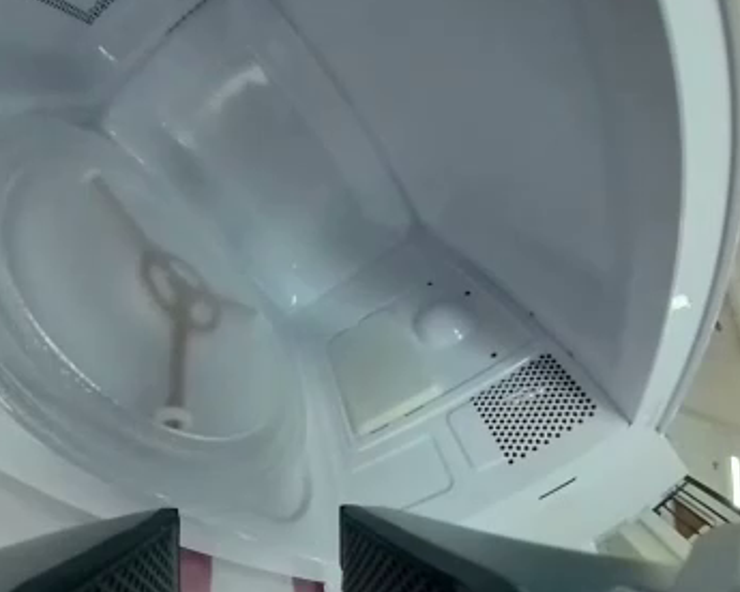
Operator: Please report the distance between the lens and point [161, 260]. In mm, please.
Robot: 176
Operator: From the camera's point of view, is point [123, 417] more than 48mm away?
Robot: Yep.
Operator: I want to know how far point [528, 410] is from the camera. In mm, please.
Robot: 175
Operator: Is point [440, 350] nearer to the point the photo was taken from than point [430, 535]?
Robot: Nope.
